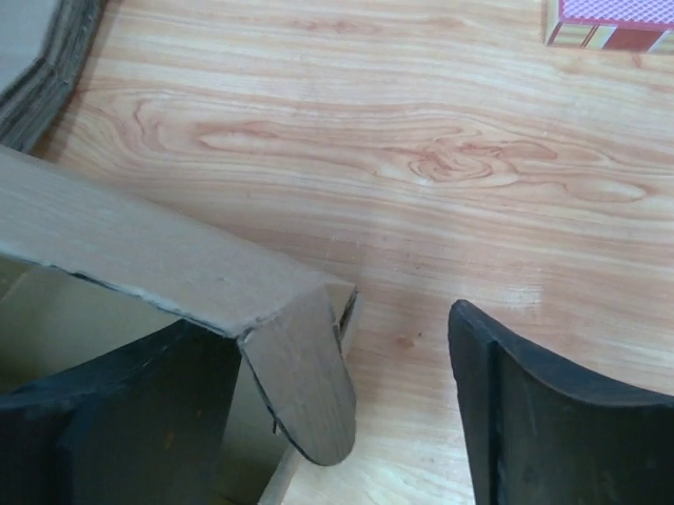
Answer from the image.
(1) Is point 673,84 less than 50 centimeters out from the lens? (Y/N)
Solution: Y
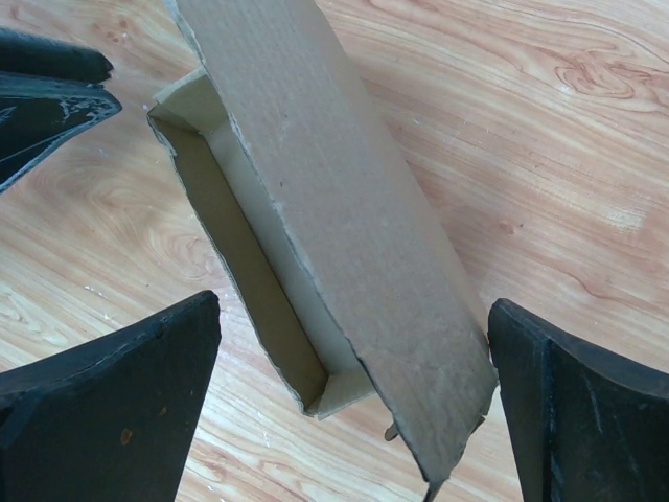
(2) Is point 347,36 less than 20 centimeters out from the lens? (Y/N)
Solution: N
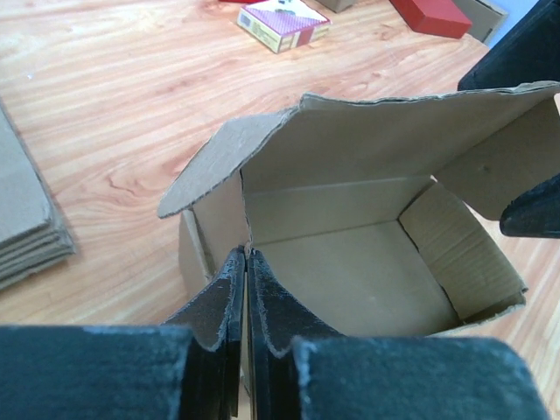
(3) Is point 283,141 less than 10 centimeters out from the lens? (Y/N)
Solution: N
